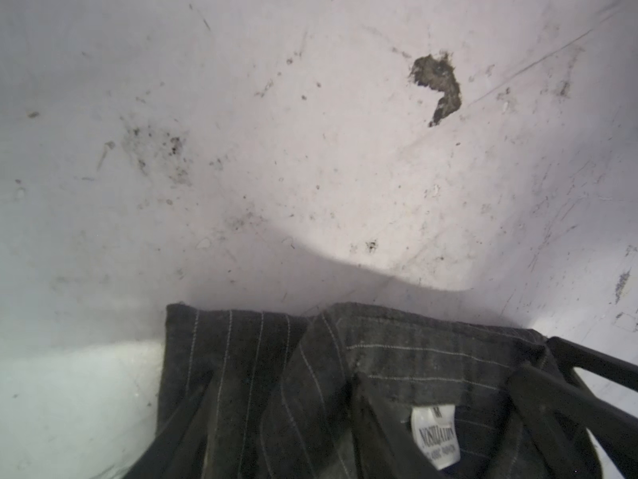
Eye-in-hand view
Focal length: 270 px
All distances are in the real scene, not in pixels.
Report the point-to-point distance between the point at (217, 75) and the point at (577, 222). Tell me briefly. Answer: 24.0 centimeters or so.
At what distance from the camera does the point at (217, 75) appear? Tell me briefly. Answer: 8.7 centimeters, roughly.
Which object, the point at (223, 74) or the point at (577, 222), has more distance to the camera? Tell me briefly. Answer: That would be the point at (577, 222).
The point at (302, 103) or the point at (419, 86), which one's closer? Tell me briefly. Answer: The point at (302, 103) is closer.
